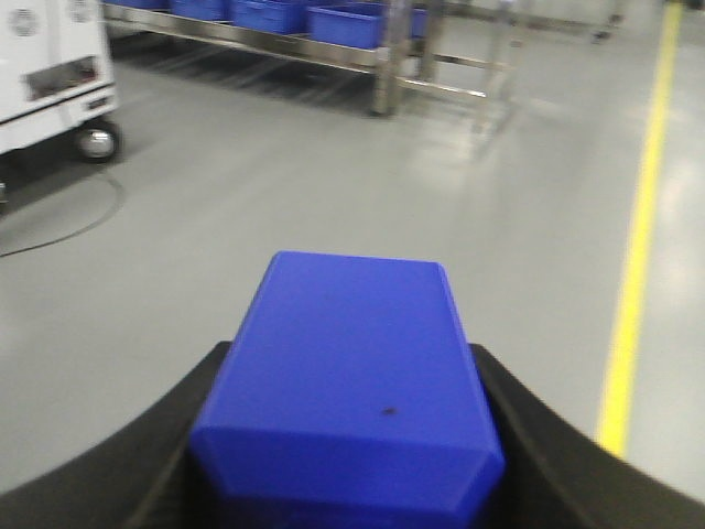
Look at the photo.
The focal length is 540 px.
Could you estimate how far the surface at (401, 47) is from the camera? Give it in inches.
110.2 in.

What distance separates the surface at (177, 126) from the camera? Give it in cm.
273.8 cm.

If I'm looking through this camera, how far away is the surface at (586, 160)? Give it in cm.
259.4 cm.

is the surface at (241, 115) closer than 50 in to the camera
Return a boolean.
False

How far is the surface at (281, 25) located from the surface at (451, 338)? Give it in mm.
3013 mm.

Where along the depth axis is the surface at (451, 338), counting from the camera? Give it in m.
0.106 m.

